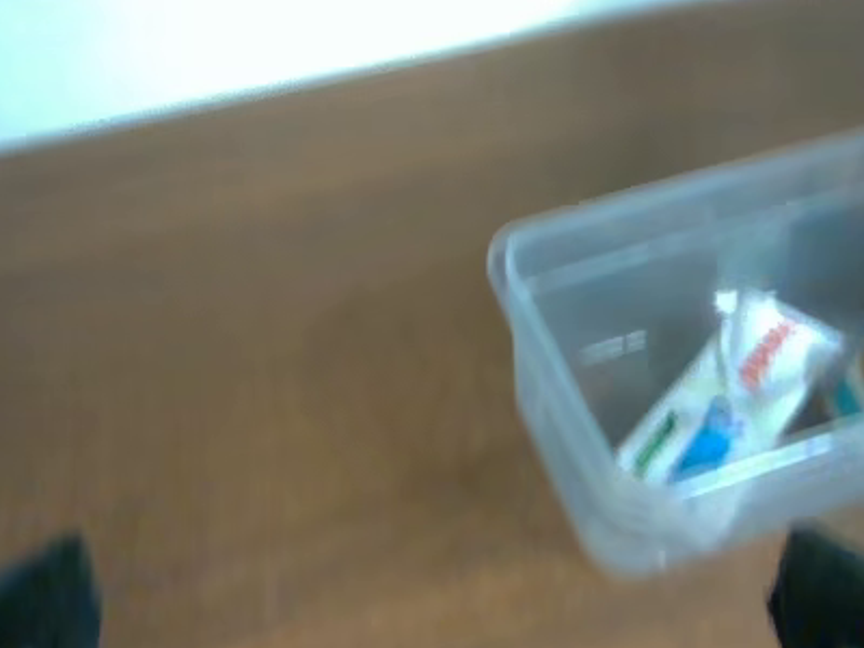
The side of the gripper that the container at (793, 221) is on is the right.
